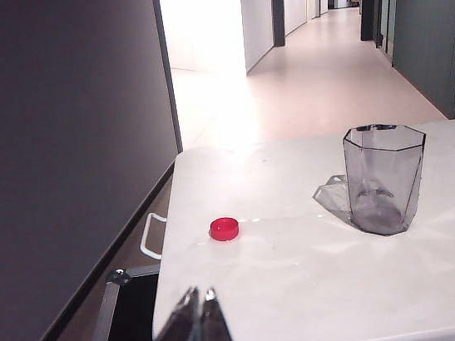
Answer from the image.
[INFO] the small red cap at <225, 229> width: 1.4in
[INFO] the mug at <382, 179> maximum length: 4.8in
[INFO] the small red cap at <225, 229> observed depth: 17.4in
